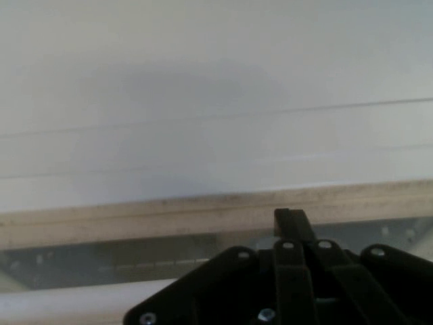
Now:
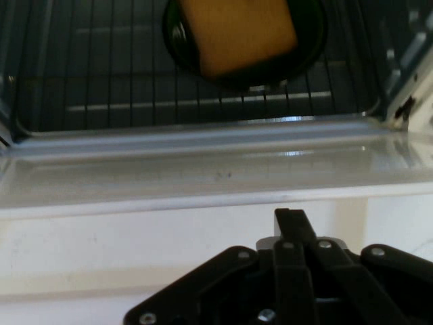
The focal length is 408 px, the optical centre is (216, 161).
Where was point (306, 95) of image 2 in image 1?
hidden
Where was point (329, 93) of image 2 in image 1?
hidden
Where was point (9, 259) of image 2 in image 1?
out of view
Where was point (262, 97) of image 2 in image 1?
hidden
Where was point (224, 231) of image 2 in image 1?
out of view
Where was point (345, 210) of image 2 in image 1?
out of view
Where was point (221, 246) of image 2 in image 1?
out of view
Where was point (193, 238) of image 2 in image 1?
out of view
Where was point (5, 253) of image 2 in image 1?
out of view
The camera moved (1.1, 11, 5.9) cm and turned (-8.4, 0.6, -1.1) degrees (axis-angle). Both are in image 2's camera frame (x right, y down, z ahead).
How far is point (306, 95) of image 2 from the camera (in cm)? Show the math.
Same point in image 1: hidden, so can't triangulate
Depth ≈ 46.5 cm
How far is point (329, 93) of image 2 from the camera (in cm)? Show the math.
Same point in image 1: hidden, so can't triangulate
Depth ≈ 46.2 cm
